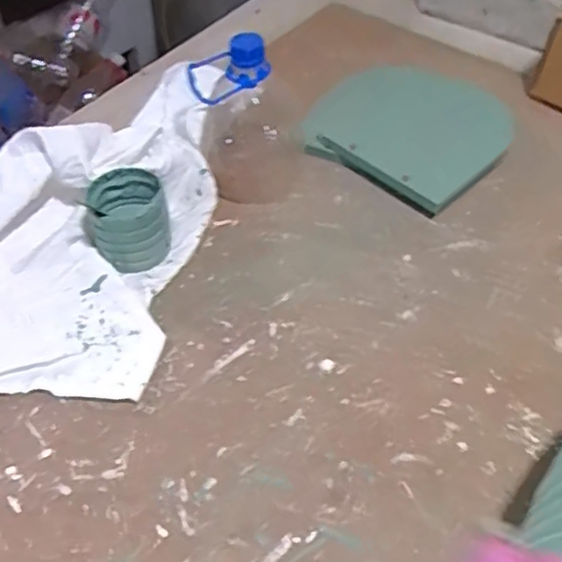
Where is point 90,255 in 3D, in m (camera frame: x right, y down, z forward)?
(-0.162, -0.022, 0.562)

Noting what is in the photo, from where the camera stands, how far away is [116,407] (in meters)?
0.486

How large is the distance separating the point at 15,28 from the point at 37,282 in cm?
121.6

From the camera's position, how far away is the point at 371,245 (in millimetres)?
591

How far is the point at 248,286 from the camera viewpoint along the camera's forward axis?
0.569m

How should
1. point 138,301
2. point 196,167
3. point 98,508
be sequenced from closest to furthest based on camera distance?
point 98,508 → point 138,301 → point 196,167

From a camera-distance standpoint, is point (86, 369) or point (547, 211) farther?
point (547, 211)

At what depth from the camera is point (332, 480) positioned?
45.2cm

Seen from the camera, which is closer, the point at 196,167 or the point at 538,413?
the point at 538,413

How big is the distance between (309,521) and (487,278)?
0.873 feet

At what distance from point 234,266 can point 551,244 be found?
284mm

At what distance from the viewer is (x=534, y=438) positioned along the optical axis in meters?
0.475

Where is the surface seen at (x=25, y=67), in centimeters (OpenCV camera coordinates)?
(-59.9, -50.2, 156.0)

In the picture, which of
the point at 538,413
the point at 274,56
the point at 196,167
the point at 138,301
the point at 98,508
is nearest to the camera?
the point at 98,508

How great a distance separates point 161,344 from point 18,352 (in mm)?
111

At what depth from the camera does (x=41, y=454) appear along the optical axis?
0.462 meters

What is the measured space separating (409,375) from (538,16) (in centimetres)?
52.0

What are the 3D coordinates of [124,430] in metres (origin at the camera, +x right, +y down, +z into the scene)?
(-0.113, 0.108, 0.473)

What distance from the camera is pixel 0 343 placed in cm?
51.9

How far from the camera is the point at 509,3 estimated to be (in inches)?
31.88

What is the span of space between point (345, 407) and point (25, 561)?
240 millimetres

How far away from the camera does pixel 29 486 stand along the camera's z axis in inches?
17.57

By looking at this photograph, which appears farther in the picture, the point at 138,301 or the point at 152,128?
the point at 152,128
